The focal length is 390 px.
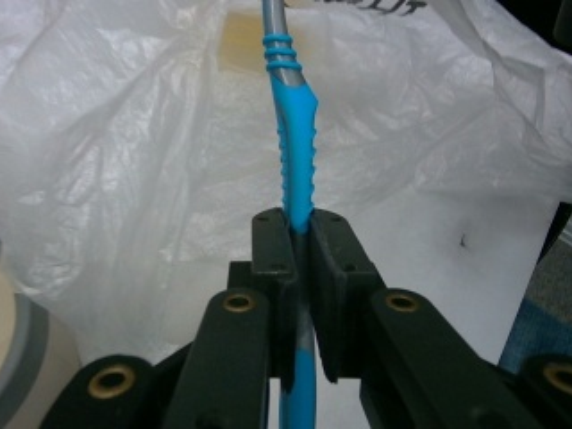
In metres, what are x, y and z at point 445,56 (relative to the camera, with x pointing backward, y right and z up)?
(-0.325, 0.131, 0.130)

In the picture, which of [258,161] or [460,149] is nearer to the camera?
[258,161]

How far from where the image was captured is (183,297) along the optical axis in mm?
210

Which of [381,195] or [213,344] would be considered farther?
[381,195]

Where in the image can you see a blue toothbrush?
[294,170]

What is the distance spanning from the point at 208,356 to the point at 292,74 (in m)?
0.065

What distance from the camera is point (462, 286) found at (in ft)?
0.809

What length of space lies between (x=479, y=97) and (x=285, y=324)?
321 millimetres

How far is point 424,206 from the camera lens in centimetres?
27.2

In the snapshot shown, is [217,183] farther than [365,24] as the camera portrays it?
No

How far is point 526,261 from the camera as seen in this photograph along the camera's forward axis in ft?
0.870

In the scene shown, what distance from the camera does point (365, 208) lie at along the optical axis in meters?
0.261

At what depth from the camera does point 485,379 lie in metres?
0.053

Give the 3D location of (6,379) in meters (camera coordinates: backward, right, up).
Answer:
(-0.100, -0.076, -0.045)

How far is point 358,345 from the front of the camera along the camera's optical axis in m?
0.077

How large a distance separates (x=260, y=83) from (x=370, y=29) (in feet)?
0.405

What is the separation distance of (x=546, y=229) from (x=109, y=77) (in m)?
0.325

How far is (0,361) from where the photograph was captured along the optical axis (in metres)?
0.176
